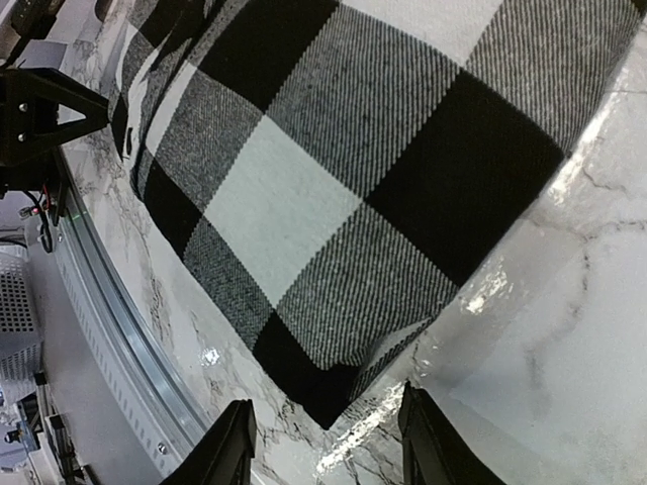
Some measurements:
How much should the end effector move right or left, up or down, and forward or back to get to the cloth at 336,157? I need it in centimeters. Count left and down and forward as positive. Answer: (-0.4, -7.0, 2.0)
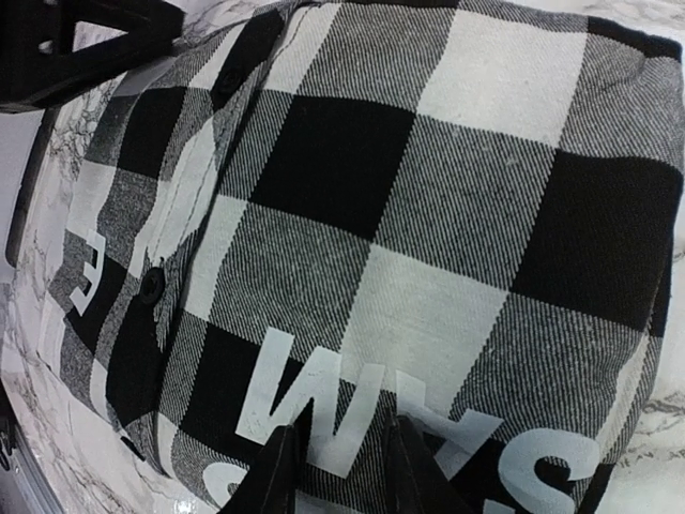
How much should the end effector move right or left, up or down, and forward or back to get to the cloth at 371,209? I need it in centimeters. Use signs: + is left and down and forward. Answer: (-0.9, -5.7, 2.7)
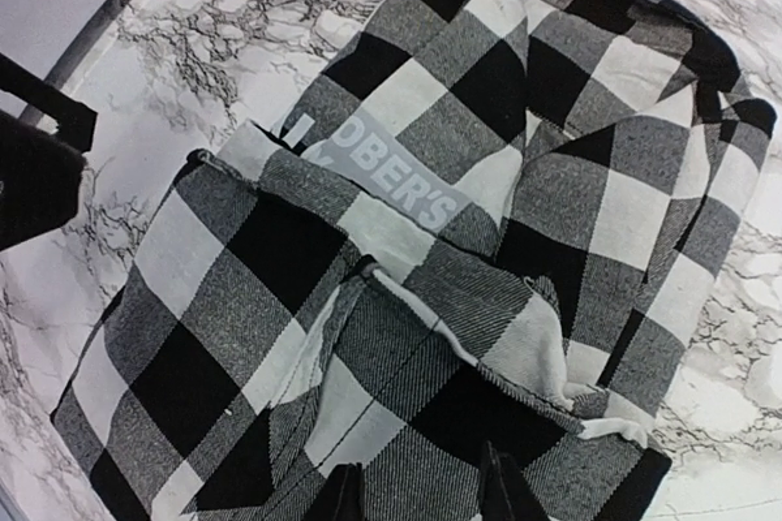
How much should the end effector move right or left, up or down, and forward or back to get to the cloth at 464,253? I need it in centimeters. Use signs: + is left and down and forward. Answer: (-1.9, -2.1, 7.7)
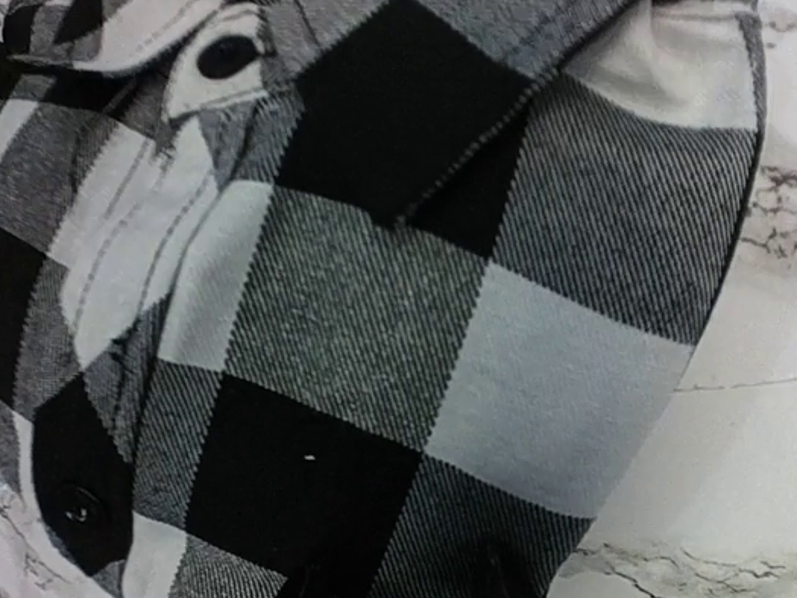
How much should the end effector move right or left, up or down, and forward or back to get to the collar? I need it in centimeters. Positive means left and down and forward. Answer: (-0.3, -9.2, 2.5)
